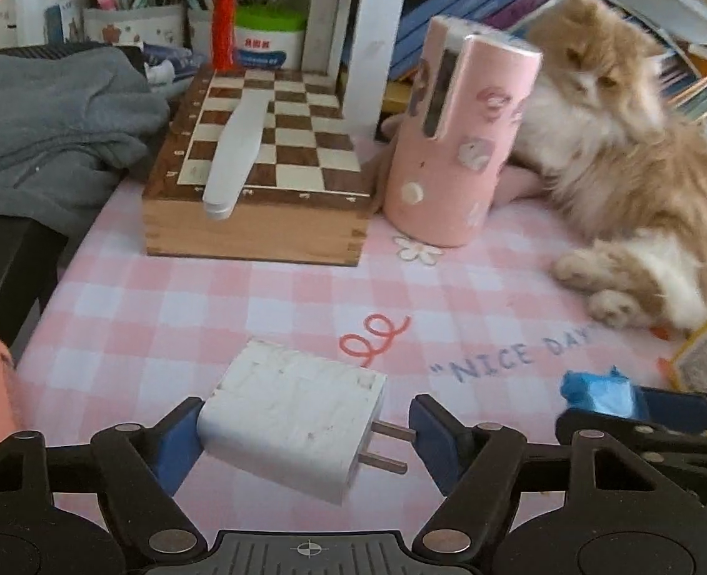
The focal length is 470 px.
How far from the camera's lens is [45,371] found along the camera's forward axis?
206 millimetres

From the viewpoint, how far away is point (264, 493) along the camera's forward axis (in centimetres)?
19.2

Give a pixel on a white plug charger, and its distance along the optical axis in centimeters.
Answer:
(294, 420), 12.4 centimeters

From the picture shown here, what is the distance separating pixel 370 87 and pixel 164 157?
0.757 ft

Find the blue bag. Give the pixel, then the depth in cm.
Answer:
(601, 392), 18.2 cm

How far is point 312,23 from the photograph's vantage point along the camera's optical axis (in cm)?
45.3

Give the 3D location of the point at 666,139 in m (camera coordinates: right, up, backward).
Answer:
(0.323, 0.149, -0.383)

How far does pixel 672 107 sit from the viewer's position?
16.37 inches

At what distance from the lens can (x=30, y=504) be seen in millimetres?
57

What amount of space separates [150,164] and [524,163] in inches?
13.66

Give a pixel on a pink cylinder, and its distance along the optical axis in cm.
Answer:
[459,134], 29.4 cm

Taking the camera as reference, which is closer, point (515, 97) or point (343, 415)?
point (343, 415)

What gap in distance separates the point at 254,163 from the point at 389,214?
11.3cm

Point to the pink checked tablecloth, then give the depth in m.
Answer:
(196, 310), 0.261 m

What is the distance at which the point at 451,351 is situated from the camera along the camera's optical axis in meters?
0.28

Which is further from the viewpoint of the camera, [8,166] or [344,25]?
[344,25]

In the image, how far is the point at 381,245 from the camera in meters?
0.34

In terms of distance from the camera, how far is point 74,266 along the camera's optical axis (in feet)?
0.87

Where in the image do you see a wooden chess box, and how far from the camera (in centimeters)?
(259,173), 29.5 centimeters

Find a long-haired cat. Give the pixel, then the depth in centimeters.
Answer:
[641,153], 37.5 centimeters

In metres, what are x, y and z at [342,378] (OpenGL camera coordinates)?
(-0.003, -0.027, -0.137)

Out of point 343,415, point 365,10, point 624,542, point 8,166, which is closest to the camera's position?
point 624,542

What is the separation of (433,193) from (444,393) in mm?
146
